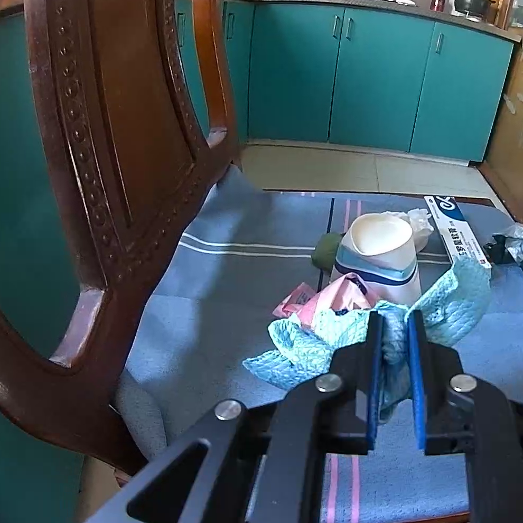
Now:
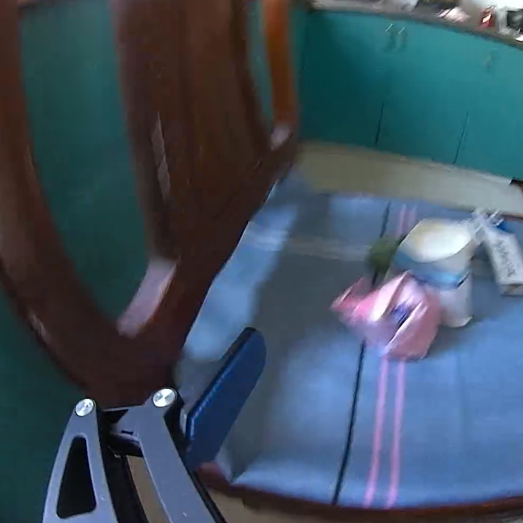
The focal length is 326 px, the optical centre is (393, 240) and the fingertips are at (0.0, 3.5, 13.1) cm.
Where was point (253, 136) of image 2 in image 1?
[184, 143]
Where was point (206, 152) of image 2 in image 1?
[131, 168]
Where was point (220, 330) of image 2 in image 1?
[163, 348]
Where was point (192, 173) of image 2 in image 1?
[116, 192]
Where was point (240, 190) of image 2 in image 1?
[171, 203]
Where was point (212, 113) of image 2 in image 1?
[135, 123]
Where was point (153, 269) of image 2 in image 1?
[83, 300]
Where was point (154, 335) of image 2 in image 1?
[88, 369]
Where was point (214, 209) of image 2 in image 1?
[143, 226]
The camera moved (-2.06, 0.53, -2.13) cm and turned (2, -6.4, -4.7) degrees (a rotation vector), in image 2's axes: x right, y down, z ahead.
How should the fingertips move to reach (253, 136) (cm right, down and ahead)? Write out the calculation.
Match in image 1: (184, 143)
Lens distortion: too large to triangulate
Estimated depth ~ 29.9 cm
Right of the camera ~ -14.3 cm
Down from the camera ~ -10.7 cm
From the fingertips = (right, down, depth) - fingertips = (-14.3, -10.7, 29.9) - (0.0, 3.5, 13.1) = (-14.3, -14.2, 16.8) cm
Between the fingers? no
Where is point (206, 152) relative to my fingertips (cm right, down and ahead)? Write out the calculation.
Match in image 1: (131, 168)
Lens distortion: too large to triangulate
Estimated depth ~ 21.4 cm
Right of the camera ~ -14.4 cm
Down from the camera ~ -6.8 cm
From the fingertips = (right, down, depth) - fingertips = (-14.4, -6.8, 21.4) - (0.0, 3.5, 13.1) = (-14.4, -10.3, 8.3) cm
Between the fingers? no
